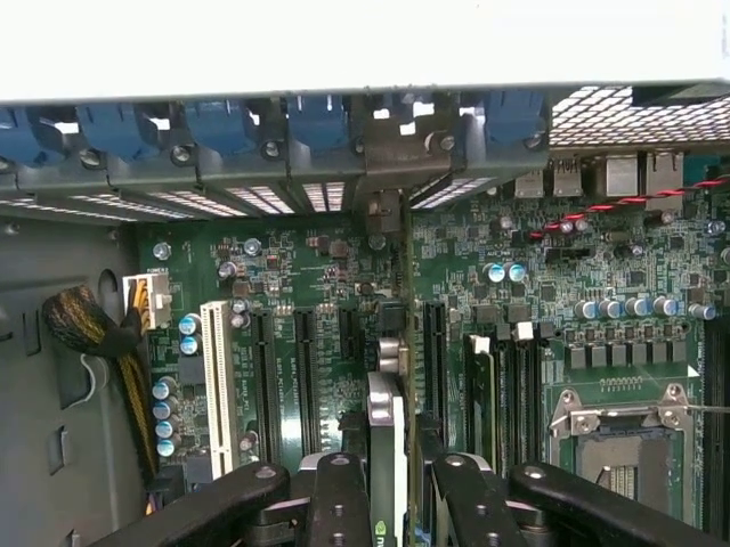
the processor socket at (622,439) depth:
22.7 centimeters
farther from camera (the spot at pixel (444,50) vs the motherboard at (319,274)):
The motherboard at (319,274)
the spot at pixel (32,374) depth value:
14.5 centimeters
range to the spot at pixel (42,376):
15.0 centimeters
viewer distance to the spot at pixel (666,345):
22.5 centimeters
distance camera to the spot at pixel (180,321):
20.8 centimeters
